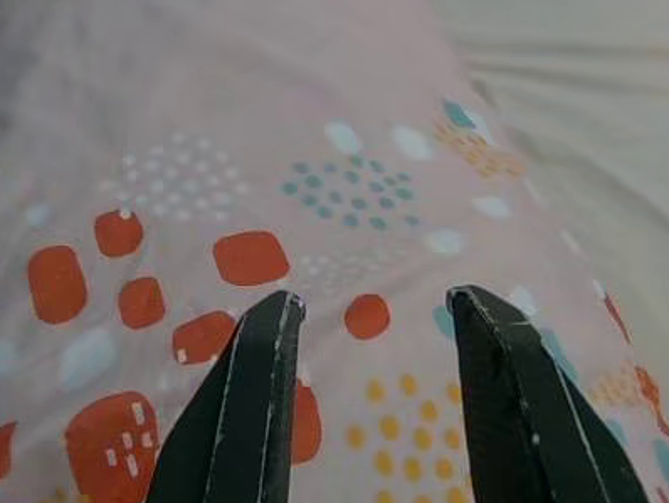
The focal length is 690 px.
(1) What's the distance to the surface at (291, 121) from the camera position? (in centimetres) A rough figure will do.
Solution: 35cm.
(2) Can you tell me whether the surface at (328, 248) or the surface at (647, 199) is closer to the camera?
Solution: The surface at (328, 248).
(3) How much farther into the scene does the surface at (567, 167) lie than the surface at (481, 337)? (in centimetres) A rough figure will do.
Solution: 40cm.
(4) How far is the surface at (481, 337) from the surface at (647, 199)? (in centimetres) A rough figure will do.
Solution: 44cm.
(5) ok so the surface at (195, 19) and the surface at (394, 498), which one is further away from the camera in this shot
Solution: The surface at (195, 19).
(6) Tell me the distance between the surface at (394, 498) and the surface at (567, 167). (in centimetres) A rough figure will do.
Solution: 33cm.
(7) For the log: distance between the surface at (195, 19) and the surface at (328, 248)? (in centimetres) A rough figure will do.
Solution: 20cm.
